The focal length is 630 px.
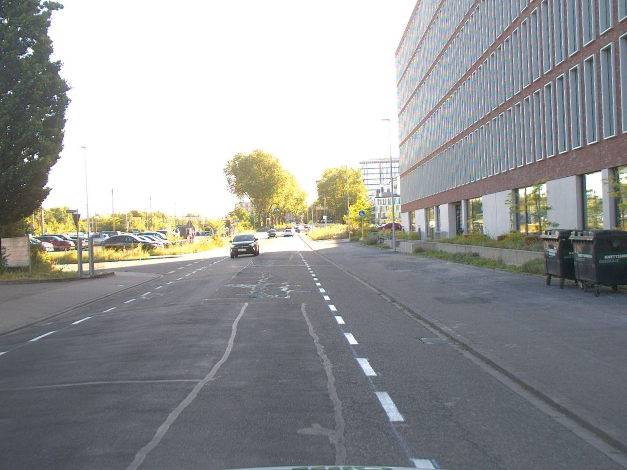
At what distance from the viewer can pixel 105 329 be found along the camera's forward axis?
10428mm

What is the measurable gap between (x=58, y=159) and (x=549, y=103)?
2107 centimetres

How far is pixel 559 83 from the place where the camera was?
84.0 ft

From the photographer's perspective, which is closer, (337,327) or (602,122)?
(337,327)

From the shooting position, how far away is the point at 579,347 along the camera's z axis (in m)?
8.02

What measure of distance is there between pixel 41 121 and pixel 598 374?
24.1m

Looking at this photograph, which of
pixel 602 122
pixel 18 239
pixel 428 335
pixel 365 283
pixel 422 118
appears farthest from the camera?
pixel 422 118

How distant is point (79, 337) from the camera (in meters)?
9.84

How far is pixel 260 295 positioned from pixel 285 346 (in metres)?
7.06

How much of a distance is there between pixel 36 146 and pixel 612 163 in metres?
21.6

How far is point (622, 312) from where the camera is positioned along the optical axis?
10.6 metres

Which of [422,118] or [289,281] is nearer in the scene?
[289,281]

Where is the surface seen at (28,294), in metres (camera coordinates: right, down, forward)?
(-8.71, 1.73, 19.32)

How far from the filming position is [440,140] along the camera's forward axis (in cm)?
5037

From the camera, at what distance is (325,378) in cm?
644

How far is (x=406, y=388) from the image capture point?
6.27m

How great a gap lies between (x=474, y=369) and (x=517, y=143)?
25864mm

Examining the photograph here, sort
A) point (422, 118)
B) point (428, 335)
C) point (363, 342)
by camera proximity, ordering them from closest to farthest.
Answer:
1. point (363, 342)
2. point (428, 335)
3. point (422, 118)

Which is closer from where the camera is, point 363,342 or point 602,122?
point 363,342

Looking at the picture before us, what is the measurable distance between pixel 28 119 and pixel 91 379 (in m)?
21.8

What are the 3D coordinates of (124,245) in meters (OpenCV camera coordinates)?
(-15.65, 0.83, 52.39)

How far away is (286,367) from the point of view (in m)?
7.10

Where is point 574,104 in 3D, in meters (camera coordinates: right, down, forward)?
(10.00, -4.77, 24.27)
